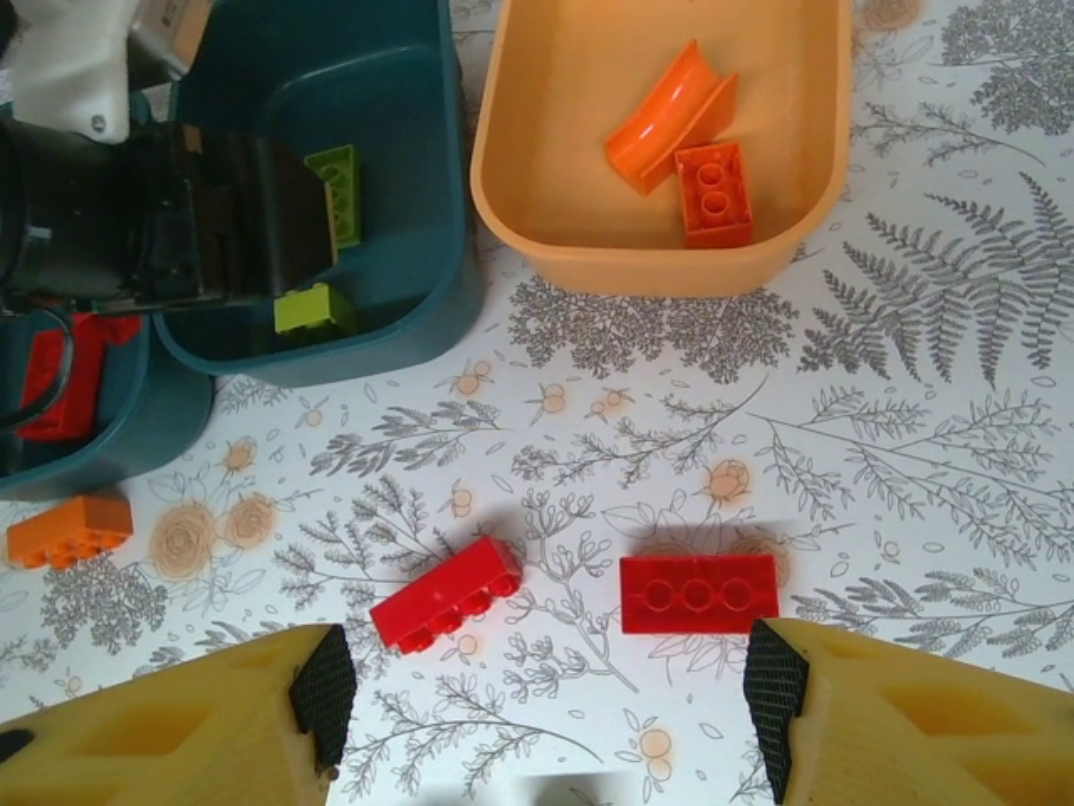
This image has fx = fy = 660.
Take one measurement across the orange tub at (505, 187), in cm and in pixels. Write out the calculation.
Real span ~ 16.2 cm
Edge pixels: (475, 148), (848, 148)
Apparent span = 848 - 475 = 373 px
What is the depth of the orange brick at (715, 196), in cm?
31.0
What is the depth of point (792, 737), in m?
0.079
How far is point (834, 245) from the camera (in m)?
0.325
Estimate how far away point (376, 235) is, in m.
0.382
